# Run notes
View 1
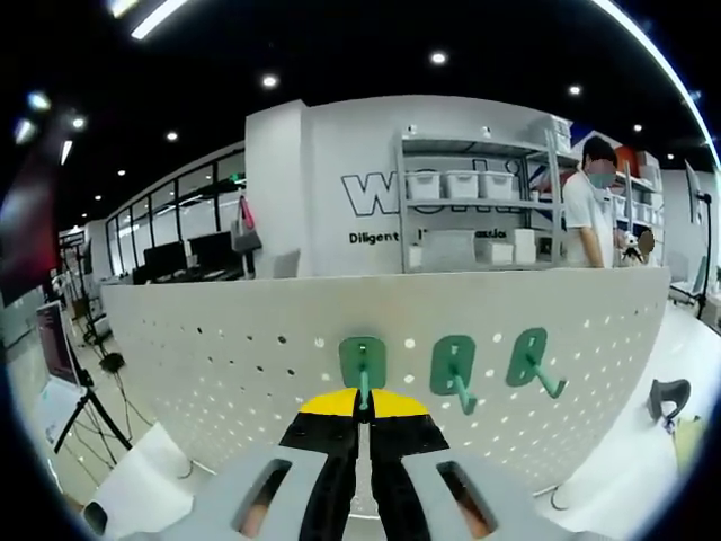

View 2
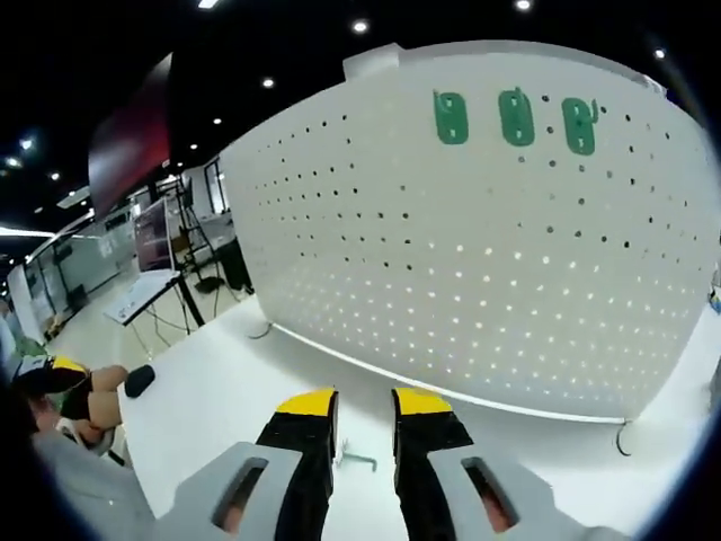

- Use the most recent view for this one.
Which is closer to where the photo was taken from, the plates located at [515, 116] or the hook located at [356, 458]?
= plates
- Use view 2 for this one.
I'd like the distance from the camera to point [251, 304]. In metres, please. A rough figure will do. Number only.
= 0.6
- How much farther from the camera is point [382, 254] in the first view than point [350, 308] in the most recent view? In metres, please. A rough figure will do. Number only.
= 2.2
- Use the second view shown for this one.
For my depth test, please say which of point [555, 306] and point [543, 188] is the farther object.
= point [555, 306]
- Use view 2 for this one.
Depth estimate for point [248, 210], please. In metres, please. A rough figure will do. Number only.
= 0.3
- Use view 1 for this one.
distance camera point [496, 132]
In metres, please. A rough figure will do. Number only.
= 2.0
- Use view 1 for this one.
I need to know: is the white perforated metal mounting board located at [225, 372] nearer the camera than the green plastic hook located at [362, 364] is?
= no
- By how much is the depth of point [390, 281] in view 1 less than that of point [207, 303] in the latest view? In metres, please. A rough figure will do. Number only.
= 2.2
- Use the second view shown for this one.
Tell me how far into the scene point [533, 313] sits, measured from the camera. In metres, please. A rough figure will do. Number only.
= 0.2
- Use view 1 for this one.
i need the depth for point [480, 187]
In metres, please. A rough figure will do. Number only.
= 1.8
